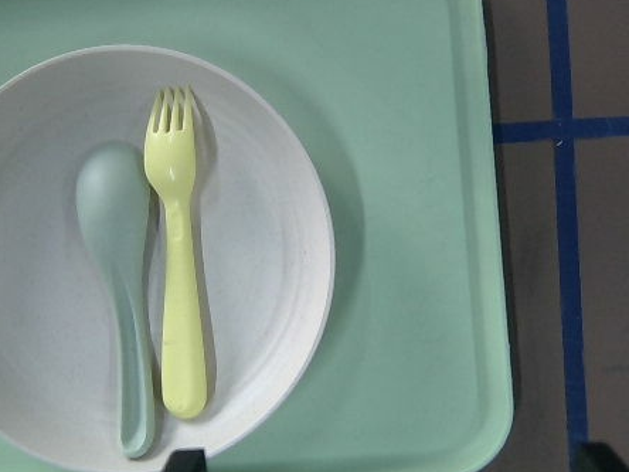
**the depth at the spot at pixel 265,0?**
It's roughly 332 millimetres from the lens.

**Estimate the real-world distance between the spot at pixel 160,313 and the spot at pixel 153,172.**
About 71 millimetres, straight-line.

**Straight-line distance, the spot at pixel 378,417 to the spot at pixel 540,6?**
Roughly 218 millimetres.

**How far is the spot at pixel 17,133 away from the spot at pixel 34,391?**
They're about 128 millimetres apart.

**distance from camera to the spot at pixel 160,313?**
I'd say 329 millimetres.

**What's the z-distance of the spot at pixel 34,391 from the camera?**
Close to 335 millimetres.

**From where this photo was taken, how far away is the spot at pixel 17,133?**
Depth: 325 millimetres.

